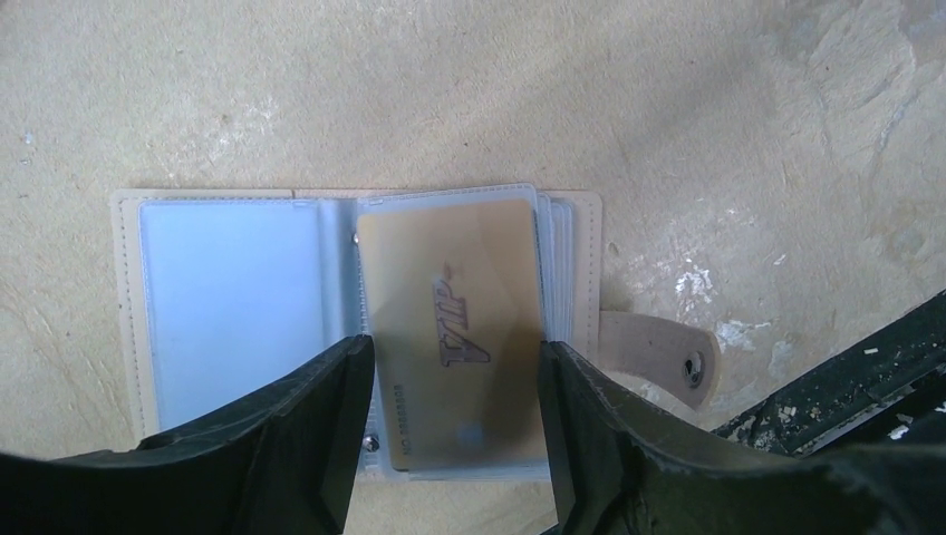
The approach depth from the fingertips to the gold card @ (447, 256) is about 2.1 cm.
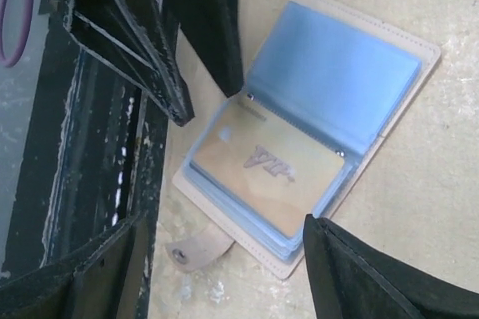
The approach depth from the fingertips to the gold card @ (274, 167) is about 10.3 cm.
